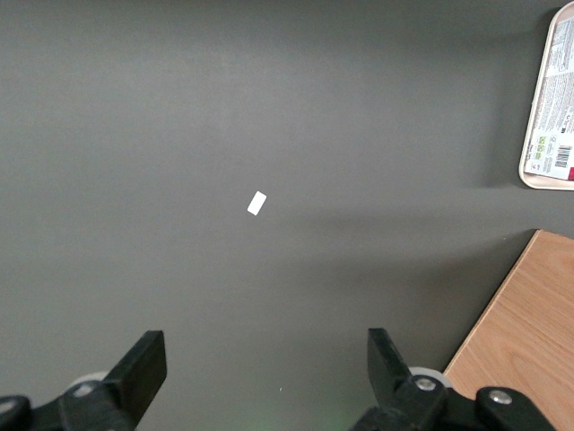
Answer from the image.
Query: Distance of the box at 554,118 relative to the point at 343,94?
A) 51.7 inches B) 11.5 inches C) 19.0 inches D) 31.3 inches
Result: B)
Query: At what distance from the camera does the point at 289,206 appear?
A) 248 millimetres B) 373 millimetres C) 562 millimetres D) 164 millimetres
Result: C)
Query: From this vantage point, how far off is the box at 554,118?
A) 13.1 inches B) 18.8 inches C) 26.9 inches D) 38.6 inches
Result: B)
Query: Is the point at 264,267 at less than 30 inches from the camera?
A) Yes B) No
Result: A)
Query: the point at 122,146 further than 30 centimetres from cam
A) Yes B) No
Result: A)
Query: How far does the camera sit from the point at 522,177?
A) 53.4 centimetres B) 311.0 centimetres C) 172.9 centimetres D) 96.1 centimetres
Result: A)
